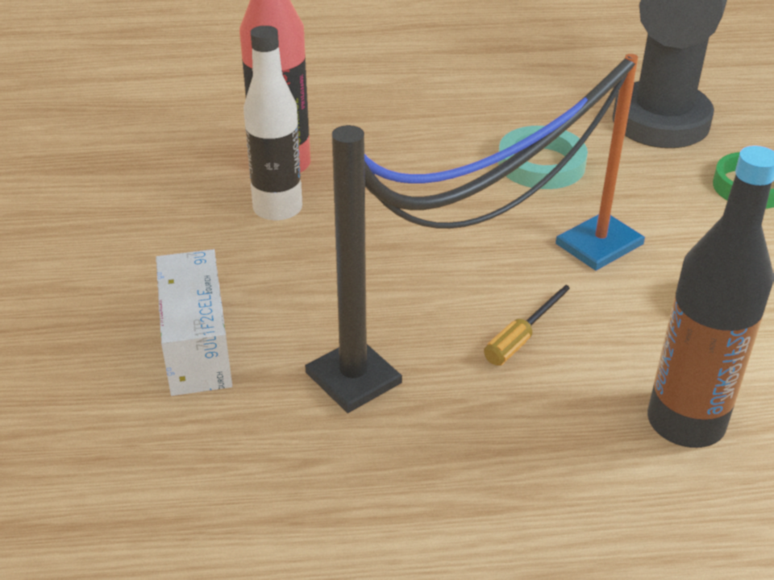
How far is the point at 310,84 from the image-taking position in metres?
1.51

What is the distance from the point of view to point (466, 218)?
1.26m

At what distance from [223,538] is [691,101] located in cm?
85.1

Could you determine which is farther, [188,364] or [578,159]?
[578,159]

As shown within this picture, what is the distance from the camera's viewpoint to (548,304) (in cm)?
112.0

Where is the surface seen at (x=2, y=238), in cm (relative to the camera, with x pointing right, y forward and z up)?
(-45.1, 122.9, 6.0)

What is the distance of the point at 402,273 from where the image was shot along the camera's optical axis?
118.4cm

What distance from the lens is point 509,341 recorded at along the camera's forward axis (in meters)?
1.06

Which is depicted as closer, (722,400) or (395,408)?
(722,400)

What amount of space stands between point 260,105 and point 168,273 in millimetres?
227

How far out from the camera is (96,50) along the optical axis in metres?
1.58

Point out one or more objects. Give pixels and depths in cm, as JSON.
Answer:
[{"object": "bottle", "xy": [716, 314], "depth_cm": 88.4}]

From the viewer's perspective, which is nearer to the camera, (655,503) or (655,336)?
(655,503)

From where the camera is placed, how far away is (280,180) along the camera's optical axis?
1224 mm

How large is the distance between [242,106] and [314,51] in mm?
186

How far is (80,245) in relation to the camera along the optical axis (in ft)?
4.00

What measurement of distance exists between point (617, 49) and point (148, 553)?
106.8 cm

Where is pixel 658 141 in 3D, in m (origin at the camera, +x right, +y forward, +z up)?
(0.355, 1.375, 0.195)
